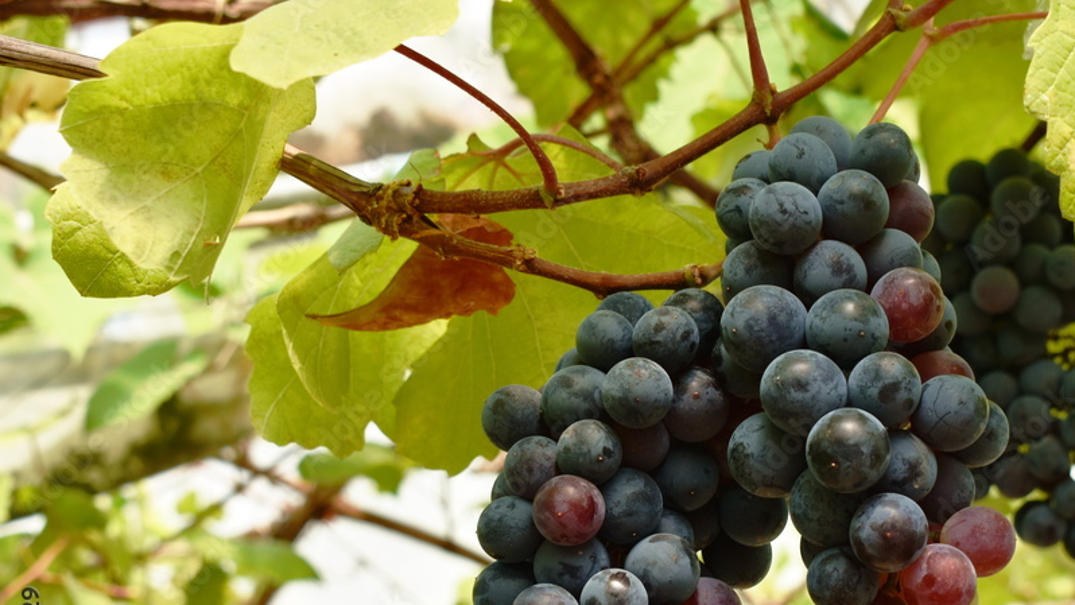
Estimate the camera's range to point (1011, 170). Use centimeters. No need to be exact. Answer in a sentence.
From the viewpoint of this photo, point (1011, 170) is 55 cm away.
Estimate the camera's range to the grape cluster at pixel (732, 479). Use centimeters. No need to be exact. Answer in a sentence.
From the viewpoint of this photo, the grape cluster at pixel (732, 479) is 43 cm away.
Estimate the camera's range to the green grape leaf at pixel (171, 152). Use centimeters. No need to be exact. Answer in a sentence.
From the viewpoint of this photo, the green grape leaf at pixel (171, 152) is 44 cm away.
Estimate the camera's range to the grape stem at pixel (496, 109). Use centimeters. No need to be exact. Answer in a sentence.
From the viewpoint of this photo, the grape stem at pixel (496, 109) is 45 cm away.
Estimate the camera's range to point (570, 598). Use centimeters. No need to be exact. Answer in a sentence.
From the viewpoint of this photo, point (570, 598) is 40 cm away.
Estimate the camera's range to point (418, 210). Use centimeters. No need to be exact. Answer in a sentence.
From the viewpoint of this photo, point (418, 210) is 44 cm away.
